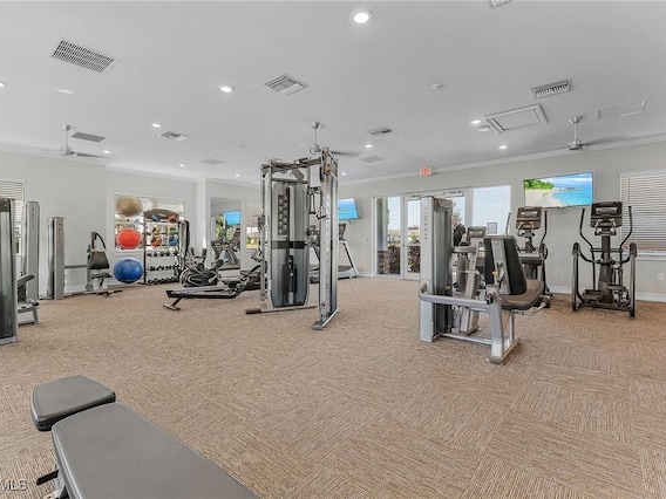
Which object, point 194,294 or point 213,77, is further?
point 194,294

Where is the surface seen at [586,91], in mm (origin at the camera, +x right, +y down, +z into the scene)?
(3092, -1927, 4311)

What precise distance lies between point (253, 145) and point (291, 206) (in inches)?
72.7

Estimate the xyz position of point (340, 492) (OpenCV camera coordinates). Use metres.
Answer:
(0.03, 1.08, 1.53)

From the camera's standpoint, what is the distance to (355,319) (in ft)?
15.7

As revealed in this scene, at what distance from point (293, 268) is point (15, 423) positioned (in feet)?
12.6

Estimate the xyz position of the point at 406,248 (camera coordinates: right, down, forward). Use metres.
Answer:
(1.97, -0.02, 9.41)

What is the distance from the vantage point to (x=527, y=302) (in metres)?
3.18

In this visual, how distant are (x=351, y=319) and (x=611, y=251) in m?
4.31

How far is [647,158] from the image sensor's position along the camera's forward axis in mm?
6291

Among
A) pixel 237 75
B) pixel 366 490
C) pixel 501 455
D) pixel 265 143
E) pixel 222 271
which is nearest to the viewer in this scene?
pixel 366 490

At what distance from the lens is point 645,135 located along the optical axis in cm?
610

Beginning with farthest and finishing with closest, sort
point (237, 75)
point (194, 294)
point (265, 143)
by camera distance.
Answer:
point (265, 143) > point (194, 294) > point (237, 75)

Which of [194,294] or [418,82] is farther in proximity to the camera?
[194,294]

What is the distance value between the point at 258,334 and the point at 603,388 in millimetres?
3169

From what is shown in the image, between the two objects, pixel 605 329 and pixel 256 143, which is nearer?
pixel 605 329

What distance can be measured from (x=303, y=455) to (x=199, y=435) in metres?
0.63

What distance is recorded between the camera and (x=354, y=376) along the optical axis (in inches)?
110

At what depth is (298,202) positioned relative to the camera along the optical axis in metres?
5.63

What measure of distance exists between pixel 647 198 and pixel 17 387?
9.06 m

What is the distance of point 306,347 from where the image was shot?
11.5 feet

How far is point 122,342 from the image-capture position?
3594 mm

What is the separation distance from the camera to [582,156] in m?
6.86
